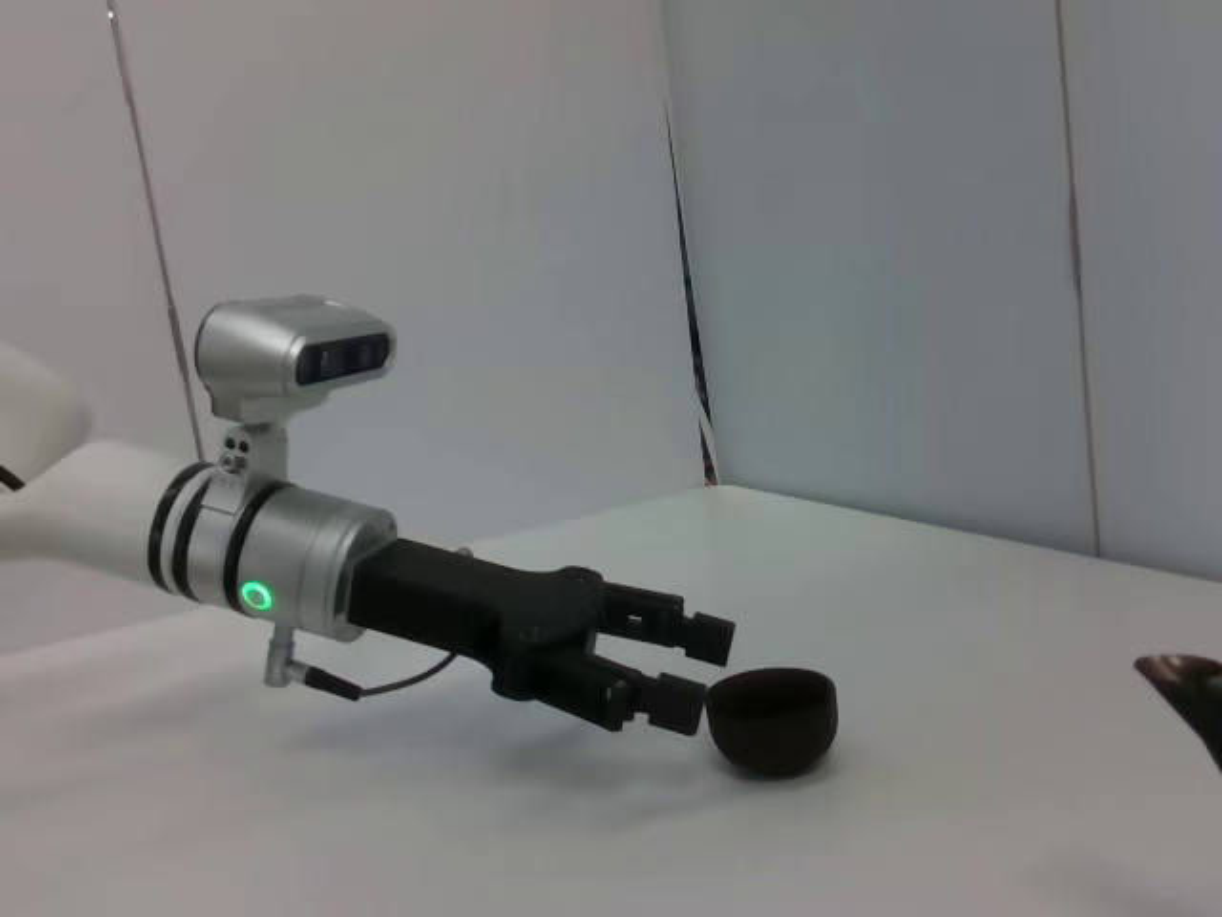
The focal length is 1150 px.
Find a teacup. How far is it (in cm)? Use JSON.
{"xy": [774, 723], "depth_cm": 42.5}
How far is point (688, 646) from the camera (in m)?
0.49
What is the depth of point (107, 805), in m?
0.49
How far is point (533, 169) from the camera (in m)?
0.87
